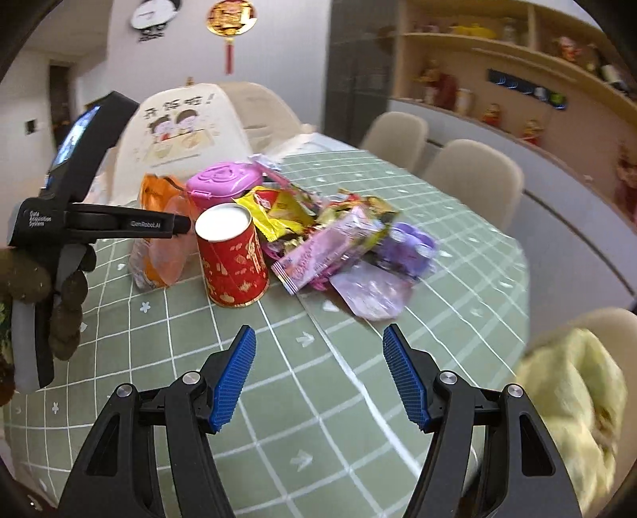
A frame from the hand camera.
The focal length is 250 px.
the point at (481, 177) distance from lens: 69.7 centimetres
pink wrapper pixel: (327, 255)
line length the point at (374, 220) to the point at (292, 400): 18.6 centimetres
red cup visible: 1
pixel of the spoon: Not in view
